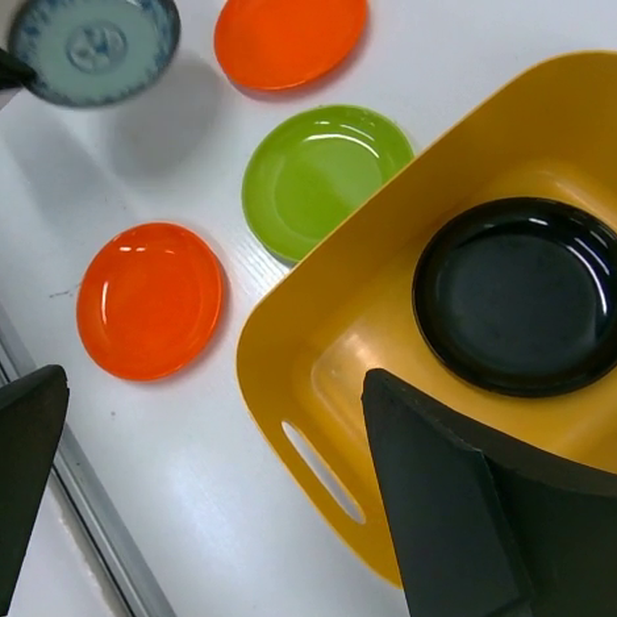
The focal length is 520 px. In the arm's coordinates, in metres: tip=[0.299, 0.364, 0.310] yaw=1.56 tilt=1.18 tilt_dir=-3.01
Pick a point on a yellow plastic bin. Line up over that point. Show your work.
Yellow plastic bin: at (553, 138)
Going straight down, the gripper lands at: (345, 432)
Error right in the picture ≈ 0.169 m
Error up in the picture ≈ 0.203 m
Picture right, in the arm's axes = (cos(yaw), sin(yaw)) = (cos(1.56), sin(1.56)) = (0.011, 1.000)
Picture up, in the arm's axes = (-sin(yaw), cos(yaw)) = (-1.000, 0.011)
Move = error right × picture right + error up × picture up = 0.169 × (0.011, 1.000) + 0.203 × (-1.000, 0.011) = (-0.201, 0.171) m
New position = tip + move = (0.299, 0.364) + (-0.201, 0.171) = (0.098, 0.535) m
Distance to move = √((-0.201)² + 0.171²) = 0.264 m
Lined up already (within 0.02 m)? 0.264 ≥ 0.02, so no
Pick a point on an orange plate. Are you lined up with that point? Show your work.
Orange plate: at (151, 288)
Going straight down, the gripper lands at: (345, 432)
Error right in the picture ≈ -0.172 m
Error up in the picture ≈ 0.136 m
Picture right, in the arm's axes = (cos(yaw), sin(yaw)) = (cos(1.56), sin(1.56)) = (0.011, 1.000)
Picture up, in the arm's axes = (-sin(yaw), cos(yaw)) = (-1.000, 0.011)
Move = error right × picture right + error up × picture up = -0.172 × (0.011, 1.000) + 0.136 × (-1.000, 0.011) = (-0.138, -0.171) m
New position = tip + move = (0.299, 0.364) + (-0.138, -0.171) = (0.161, 0.193) m
Distance to move = √((-0.138)² + (-0.171)²) = 0.220 m
Lined up (within 0.02 m)? 0.220 ≥ 0.02, so no
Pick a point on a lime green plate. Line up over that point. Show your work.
Lime green plate: at (330, 157)
Going straight down, the gripper lands at: (345, 432)
Error right in the picture ≈ 0.003 m
Error up in the picture ≈ 0.241 m
Picture right, in the arm's axes = (cos(yaw), sin(yaw)) = (cos(1.56), sin(1.56)) = (0.011, 1.000)
Picture up, in the arm's axes = (-sin(yaw), cos(yaw)) = (-1.000, 0.011)
Move = error right × picture right + error up × picture up = 0.003 × (0.011, 1.000) + 0.241 × (-1.000, 0.011) = (-0.241, 0.006) m
New position = tip + move = (0.299, 0.364) + (-0.241, 0.006) = (0.058, 0.370) m
Distance to move = √((-0.241)² + 0.006²) = 0.241 m
Lined up already (within 0.02 m)? 0.241 ≥ 0.02, so no
